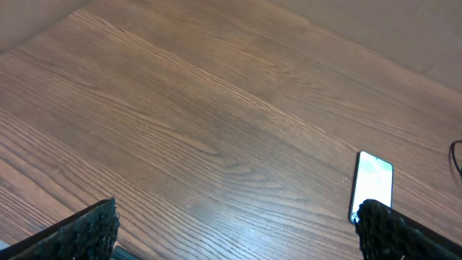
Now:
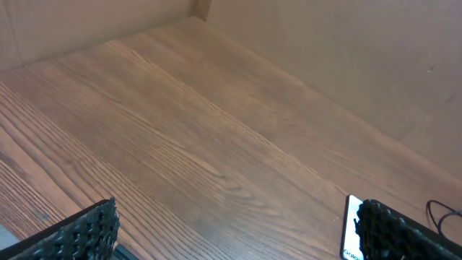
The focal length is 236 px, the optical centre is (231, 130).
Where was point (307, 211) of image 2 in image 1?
[312, 177]
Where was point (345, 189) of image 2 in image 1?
[356, 145]
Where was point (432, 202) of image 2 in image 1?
[456, 143]
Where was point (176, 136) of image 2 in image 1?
[163, 117]
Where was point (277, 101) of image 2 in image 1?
[276, 51]
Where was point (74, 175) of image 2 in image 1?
[63, 180]
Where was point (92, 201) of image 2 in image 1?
[85, 204]
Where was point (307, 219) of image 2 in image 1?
[312, 186]
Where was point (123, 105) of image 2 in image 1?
[101, 90]
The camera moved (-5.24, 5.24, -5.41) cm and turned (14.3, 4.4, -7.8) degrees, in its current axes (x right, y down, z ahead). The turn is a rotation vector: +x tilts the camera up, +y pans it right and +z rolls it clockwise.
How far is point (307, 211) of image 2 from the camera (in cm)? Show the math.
Same point in image 1: (312, 177)
Lens distortion: small
With the camera's turn undone = (312, 177) rotated by (-14.3, -4.4, 7.8) degrees = (287, 251)
Shift in y = 251 - 211 = 40 px
Pixels from centre = 251 - 130 = 121 px
Depth = (focal length * move down - pixels from centre * move ahead) / shift = (236 * 5.24 - 121 * (-5.41)) / 40 = (1236.64 - (-654.61)) / 40 = 1891.25 / 40 = 47.3 cm
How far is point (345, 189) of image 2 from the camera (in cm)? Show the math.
Same point in image 1: (356, 145)
Lens distortion: small
With the camera's turn undone = (356, 145) rotated by (-14.3, -4.4, 7.8) degrees = (333, 221)
Shift in y = 221 - 189 = 32 px
Pixels from centre = 221 - 130 = 91 px
Depth = (focal length * move down - pixels from centre * move ahead) / shift = (236 * 5.24 - 91 * (-5.41)) / 32 = (1236.64 - (-492.31)) / 32 = 1728.95 / 32 = 54.0 cm
